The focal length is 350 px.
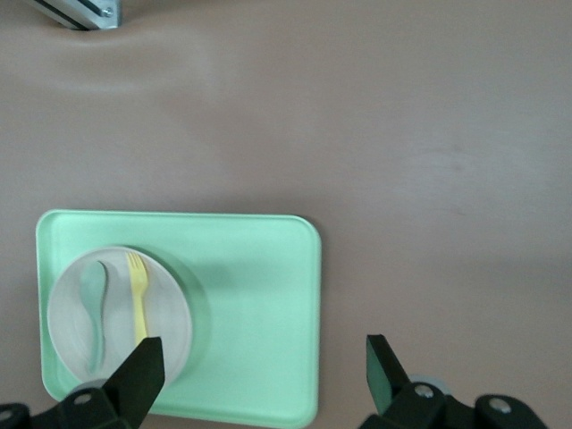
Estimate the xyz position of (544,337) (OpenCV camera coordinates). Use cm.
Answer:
(28.7, 13.6, 38.3)

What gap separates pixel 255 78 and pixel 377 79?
143 millimetres

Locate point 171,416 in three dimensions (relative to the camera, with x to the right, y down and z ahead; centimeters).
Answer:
(-15.7, 26.9, 46.0)

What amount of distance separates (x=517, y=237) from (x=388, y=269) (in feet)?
0.475

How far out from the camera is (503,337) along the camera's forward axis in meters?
0.390

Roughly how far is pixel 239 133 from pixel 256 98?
0.047 m

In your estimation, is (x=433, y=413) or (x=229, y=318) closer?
(x=433, y=413)

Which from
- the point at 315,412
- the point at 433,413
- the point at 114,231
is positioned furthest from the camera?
the point at 114,231

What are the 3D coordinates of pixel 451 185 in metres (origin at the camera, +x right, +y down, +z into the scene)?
(0.184, -0.034, 0.387)

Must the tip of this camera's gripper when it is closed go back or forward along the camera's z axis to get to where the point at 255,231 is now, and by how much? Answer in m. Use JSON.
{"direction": "forward", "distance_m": 0.257}

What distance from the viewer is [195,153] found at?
1.410ft

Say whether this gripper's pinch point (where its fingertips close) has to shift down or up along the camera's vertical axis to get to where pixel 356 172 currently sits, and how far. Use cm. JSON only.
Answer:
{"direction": "up", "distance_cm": 11.1}

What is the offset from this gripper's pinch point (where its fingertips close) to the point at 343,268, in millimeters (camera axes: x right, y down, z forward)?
(77, 3, 248)

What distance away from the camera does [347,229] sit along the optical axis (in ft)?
1.338

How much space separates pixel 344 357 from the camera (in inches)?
16.51

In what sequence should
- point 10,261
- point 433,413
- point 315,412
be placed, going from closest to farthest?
1. point 433,413
2. point 315,412
3. point 10,261

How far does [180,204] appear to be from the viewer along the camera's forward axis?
43.7 cm

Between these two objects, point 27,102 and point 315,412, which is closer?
point 315,412

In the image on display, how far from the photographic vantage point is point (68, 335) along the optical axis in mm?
447

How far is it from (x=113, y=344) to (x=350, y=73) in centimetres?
45.2

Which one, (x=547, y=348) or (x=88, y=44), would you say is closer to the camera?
(x=547, y=348)

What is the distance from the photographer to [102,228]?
453 millimetres

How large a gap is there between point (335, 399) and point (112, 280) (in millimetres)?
322

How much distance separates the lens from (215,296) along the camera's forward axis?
1.426ft

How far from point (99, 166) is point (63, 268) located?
148mm

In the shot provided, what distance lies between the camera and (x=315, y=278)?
414 millimetres

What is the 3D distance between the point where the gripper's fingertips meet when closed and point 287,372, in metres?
0.294
